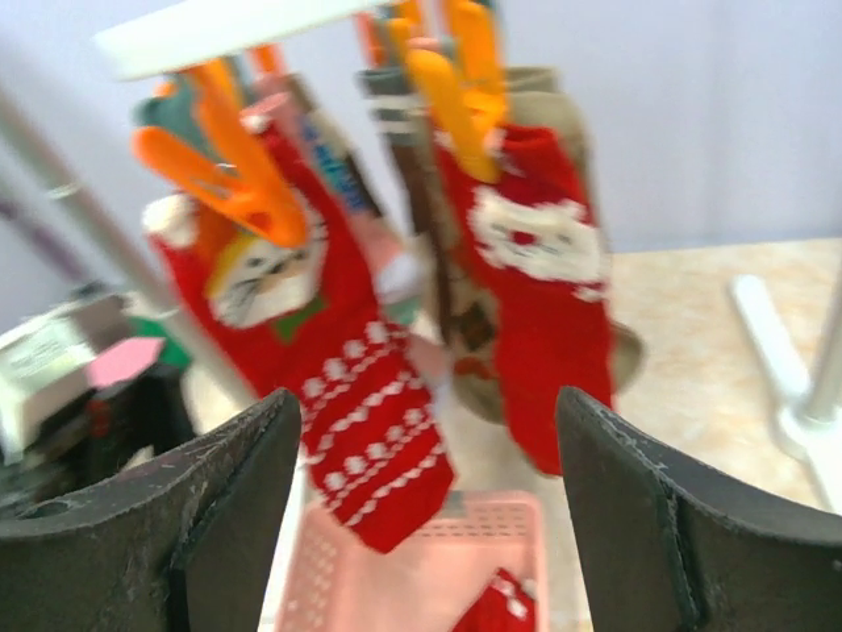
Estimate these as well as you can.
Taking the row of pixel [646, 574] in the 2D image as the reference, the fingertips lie above it.
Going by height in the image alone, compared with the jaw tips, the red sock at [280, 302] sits higher.
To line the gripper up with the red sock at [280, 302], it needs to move 85 millimetres left.
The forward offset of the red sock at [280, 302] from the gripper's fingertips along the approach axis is 130 millimetres.
